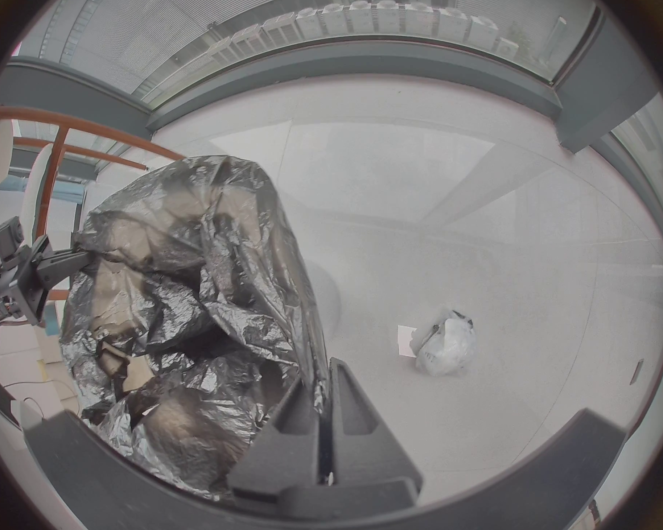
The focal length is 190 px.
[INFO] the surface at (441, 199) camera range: 28.3 cm
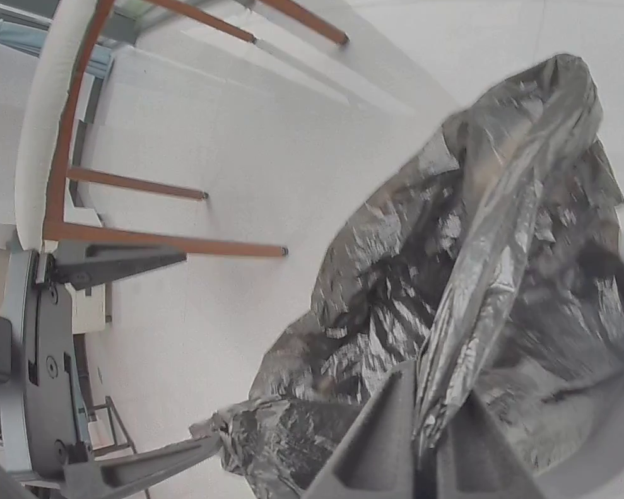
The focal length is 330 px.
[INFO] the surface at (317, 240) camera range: 58.7 cm
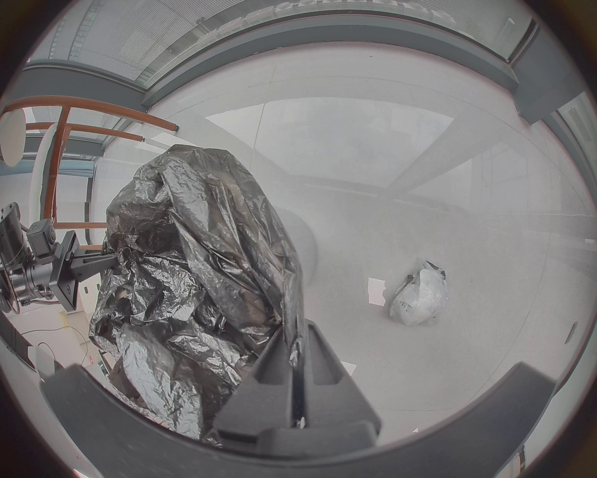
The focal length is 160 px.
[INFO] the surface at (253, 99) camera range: 29.8 cm
